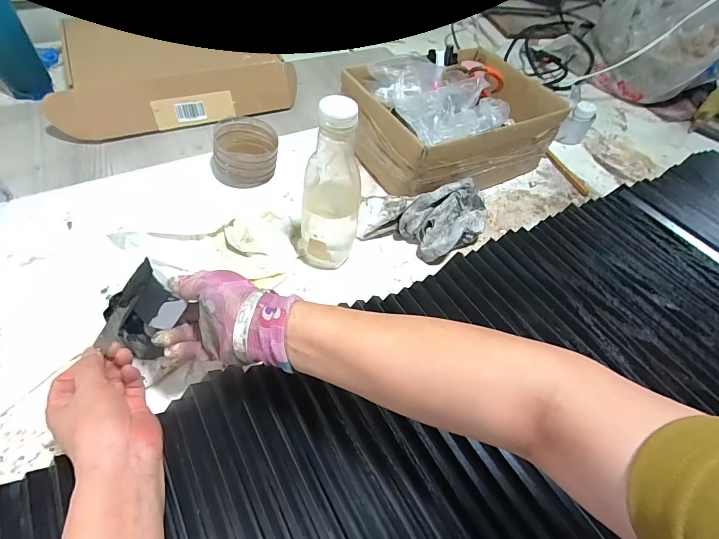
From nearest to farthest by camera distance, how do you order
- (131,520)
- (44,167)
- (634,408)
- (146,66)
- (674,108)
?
1. (634,408)
2. (131,520)
3. (44,167)
4. (146,66)
5. (674,108)

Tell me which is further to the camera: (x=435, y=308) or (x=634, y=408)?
(x=435, y=308)

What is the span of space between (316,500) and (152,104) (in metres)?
0.684

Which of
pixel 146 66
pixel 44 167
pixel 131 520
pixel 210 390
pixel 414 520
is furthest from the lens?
pixel 146 66

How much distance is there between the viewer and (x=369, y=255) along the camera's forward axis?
1.825 ft

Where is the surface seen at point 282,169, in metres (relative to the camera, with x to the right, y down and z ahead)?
(-0.133, -0.171, 0.643)

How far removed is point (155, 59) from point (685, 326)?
0.932 metres

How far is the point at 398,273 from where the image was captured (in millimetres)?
539

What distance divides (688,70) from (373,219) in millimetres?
926

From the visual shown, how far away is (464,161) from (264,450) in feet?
1.584

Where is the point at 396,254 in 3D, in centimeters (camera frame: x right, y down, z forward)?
(5.5, -2.2, 56.2)

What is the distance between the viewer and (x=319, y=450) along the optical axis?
34.6 centimetres

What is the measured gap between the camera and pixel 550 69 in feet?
3.423

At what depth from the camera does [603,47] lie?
0.993 metres

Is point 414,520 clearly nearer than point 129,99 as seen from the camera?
Yes

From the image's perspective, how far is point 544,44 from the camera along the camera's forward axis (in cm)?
107.4

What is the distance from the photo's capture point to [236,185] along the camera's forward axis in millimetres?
619

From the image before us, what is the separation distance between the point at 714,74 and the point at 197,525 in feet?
5.145

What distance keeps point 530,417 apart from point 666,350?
14.11 inches

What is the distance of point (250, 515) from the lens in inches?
12.39

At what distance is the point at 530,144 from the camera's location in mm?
655

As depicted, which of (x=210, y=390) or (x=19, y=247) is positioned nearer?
(x=210, y=390)

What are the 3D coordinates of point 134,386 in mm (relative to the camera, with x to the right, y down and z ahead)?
(-208, 109, 346)
